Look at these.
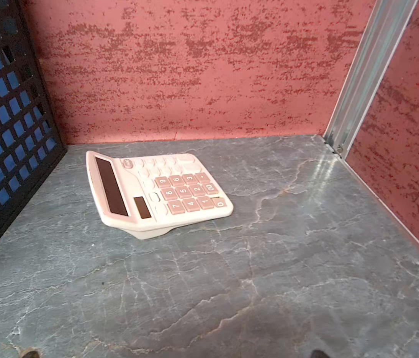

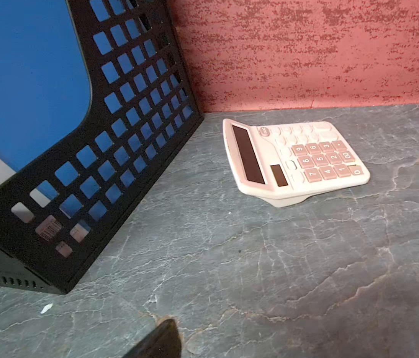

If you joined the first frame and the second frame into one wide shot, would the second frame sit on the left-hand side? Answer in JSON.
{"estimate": "yes"}

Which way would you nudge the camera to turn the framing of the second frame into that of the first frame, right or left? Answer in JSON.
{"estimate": "right"}

